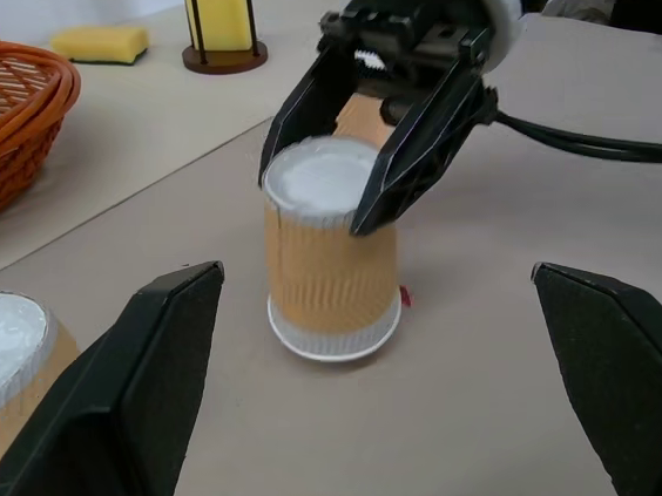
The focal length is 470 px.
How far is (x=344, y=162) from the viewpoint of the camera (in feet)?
0.63

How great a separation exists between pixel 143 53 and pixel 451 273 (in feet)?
1.68

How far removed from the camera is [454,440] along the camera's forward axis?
0.661ft

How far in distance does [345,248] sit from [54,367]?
110mm

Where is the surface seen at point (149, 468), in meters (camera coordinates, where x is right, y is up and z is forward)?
(-0.026, -0.032, 0.066)

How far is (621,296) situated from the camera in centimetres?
7.5

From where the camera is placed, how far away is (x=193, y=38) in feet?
1.83

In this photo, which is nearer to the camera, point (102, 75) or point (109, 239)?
point (109, 239)

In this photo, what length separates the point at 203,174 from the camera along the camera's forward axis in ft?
1.22

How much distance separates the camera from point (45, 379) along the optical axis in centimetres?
15.0

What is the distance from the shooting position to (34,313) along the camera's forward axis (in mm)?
159

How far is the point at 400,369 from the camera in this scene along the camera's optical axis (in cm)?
23.0

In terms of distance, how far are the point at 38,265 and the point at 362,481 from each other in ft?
0.78

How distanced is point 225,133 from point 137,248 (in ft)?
0.53

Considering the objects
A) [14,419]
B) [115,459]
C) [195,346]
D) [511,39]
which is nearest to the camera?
[115,459]

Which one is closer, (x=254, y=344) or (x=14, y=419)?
(x=14, y=419)

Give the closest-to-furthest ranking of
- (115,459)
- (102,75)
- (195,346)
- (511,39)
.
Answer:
(115,459) < (195,346) < (511,39) < (102,75)

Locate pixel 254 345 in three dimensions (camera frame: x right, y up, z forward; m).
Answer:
(-0.040, -0.051, 0.245)

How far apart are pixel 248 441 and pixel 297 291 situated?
7.0 centimetres

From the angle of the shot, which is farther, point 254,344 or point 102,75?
point 102,75

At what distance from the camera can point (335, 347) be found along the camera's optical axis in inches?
8.68

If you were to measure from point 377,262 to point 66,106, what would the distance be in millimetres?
267

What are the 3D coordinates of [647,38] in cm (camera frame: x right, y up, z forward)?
(41.4, 27.6, 59.7)
